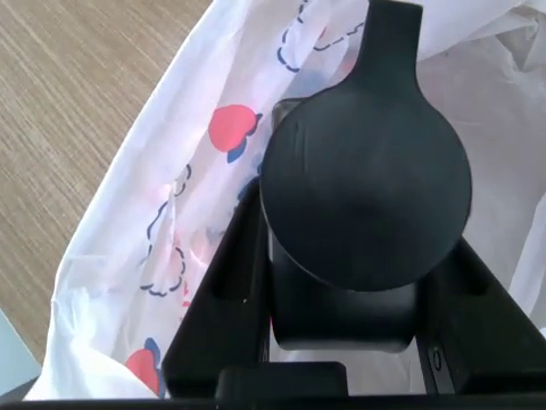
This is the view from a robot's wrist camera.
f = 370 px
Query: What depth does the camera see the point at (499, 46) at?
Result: Approximately 22 centimeters
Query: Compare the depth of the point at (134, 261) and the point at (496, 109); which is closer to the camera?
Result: The point at (134, 261)
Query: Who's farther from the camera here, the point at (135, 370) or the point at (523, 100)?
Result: The point at (523, 100)
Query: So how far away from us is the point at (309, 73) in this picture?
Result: Approximately 21 centimeters
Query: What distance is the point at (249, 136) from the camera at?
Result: Approximately 20 centimeters
